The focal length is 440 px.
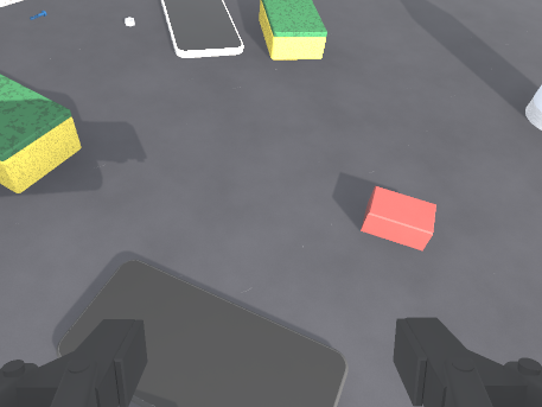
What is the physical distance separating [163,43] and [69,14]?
11.5cm

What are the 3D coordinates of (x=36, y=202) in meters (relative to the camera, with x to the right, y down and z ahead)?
(-0.169, -0.001, 0.313)

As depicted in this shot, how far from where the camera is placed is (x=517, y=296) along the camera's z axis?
0.999 ft

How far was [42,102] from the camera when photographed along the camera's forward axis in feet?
1.06

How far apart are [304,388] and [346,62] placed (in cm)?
35.4

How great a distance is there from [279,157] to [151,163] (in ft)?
0.34

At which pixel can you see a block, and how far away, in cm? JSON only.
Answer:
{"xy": [399, 218], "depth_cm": 31.0}

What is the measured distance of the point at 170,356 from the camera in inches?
9.57

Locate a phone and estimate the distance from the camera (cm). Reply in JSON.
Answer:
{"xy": [214, 354], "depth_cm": 24.7}

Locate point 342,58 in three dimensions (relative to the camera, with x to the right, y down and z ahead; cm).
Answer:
(7.7, -15.7, 48.2)

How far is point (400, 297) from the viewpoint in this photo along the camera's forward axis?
29.4 centimetres

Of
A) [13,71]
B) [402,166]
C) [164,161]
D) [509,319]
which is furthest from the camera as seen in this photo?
[13,71]

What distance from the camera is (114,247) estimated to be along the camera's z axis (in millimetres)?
295

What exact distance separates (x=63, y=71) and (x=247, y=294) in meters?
0.29

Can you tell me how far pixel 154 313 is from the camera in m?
0.26

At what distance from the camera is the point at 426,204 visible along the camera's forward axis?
32.2 cm

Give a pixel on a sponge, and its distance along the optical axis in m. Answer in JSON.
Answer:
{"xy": [12, 129], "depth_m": 0.303}

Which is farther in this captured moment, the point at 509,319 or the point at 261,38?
the point at 261,38

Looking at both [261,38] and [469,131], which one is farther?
[261,38]

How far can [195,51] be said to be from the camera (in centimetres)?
44.8
